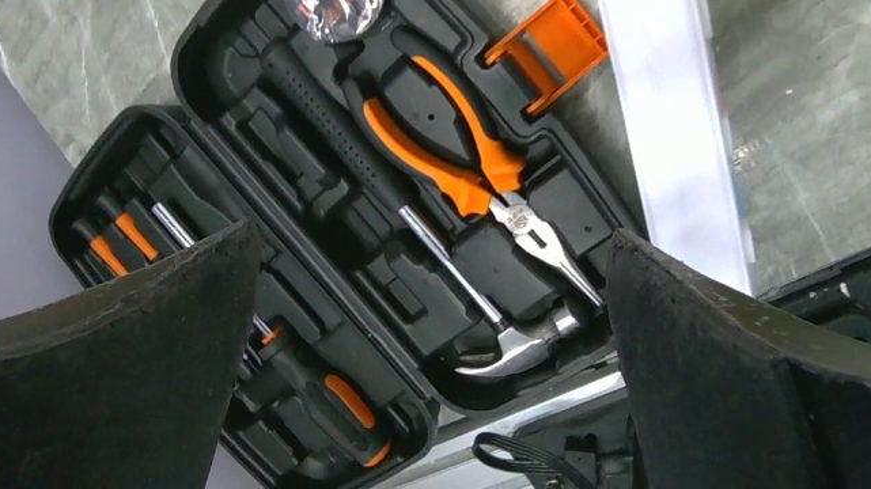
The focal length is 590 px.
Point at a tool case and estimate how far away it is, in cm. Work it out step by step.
Location: (224, 156)
Edge pixels: (177, 43), (517, 405)
Size in the image = sqrt((517 - 177)^2 + (405 - 43)^2) = 497 px
Physical size ≈ 25.3 cm
Depth = focal length * physical size / size in the image = 590 * 25.3 / 497 = 30.0 cm
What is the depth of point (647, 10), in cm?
18.7
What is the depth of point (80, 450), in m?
0.076
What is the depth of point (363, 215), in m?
0.323
